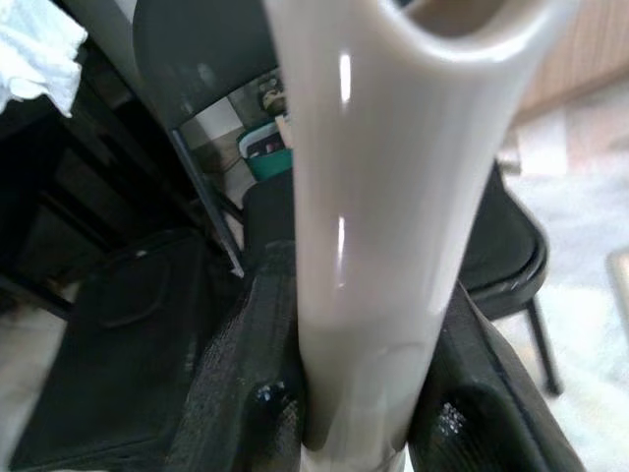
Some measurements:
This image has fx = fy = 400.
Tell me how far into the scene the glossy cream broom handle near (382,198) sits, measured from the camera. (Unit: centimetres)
5.5 centimetres.
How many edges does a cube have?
Twelve edges
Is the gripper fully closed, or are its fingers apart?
Fingers apart, around an object
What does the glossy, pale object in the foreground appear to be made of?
It appears to be made of smooth, shiny plastic.
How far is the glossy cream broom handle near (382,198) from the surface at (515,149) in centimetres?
117.3 centimetres.
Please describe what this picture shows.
A glossy, cream-coloured cylindrical object stands between two dark gripper fingers, with a black folding chair, other dark furnishings and a pale floor behind it.
